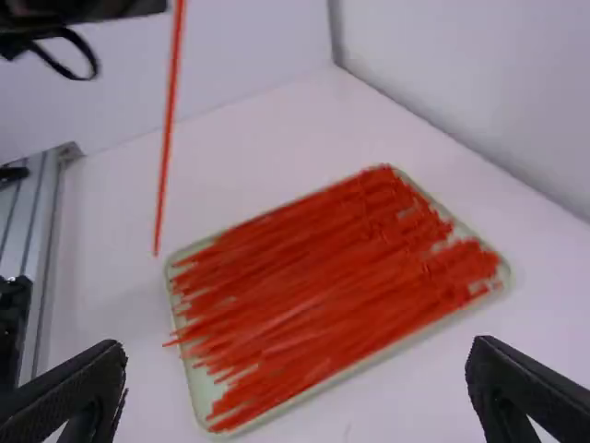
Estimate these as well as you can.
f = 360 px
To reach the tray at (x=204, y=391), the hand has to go left.
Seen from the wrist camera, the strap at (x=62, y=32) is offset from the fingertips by 5 inches left.
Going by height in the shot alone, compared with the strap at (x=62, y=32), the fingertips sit lower.
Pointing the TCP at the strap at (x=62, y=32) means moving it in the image up.
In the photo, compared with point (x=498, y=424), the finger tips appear higher.
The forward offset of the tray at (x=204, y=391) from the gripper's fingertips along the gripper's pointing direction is 7 inches.
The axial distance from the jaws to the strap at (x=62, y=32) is 6 inches.
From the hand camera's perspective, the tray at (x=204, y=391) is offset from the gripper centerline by 10 inches down.
